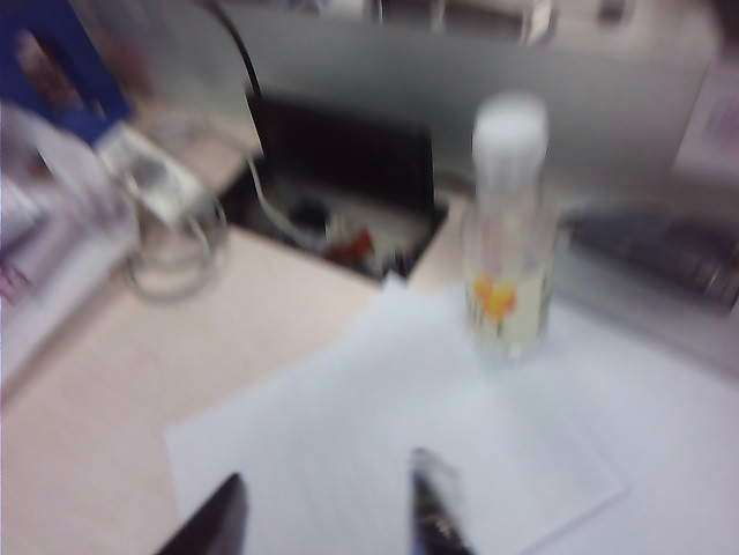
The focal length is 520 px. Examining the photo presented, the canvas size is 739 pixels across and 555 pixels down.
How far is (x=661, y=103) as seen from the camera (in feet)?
1.255

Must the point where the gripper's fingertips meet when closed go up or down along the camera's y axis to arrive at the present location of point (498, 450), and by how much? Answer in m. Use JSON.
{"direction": "down", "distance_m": 0.092}

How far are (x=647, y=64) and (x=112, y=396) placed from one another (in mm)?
512

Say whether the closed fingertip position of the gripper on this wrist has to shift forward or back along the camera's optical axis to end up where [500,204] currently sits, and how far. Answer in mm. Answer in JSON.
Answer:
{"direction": "forward", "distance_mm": 226}

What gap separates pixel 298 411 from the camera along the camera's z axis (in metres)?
0.438

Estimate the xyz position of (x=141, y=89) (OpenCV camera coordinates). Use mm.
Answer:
(-340, -269, 765)

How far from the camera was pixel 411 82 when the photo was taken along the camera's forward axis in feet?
1.614

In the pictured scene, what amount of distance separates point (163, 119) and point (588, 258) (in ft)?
1.937

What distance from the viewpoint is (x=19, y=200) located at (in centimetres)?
58.1

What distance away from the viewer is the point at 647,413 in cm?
38.5

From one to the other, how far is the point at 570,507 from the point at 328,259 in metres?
0.305

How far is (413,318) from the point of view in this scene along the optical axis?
471mm

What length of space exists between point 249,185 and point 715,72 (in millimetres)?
464

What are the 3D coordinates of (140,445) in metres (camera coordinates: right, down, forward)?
(-0.199, 0.143, 0.446)

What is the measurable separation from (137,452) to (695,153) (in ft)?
1.648

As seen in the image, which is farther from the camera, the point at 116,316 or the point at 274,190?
the point at 274,190

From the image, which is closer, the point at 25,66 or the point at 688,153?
the point at 688,153

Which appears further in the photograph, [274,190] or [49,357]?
[274,190]

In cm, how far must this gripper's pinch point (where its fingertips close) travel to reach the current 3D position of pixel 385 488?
31.6

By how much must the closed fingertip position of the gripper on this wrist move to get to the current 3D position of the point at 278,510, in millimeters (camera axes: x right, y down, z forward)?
(-64, 137, 297)

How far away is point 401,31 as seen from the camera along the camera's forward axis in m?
0.452

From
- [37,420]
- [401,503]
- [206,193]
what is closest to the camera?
[401,503]

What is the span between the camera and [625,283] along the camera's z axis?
45.0 centimetres

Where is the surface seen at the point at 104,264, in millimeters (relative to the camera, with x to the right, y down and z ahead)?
(-280, -12, 544)

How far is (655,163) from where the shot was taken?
1.392 ft

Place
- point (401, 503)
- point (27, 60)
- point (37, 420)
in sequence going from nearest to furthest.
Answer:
point (401, 503), point (37, 420), point (27, 60)

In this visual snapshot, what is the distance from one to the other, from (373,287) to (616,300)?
0.695ft
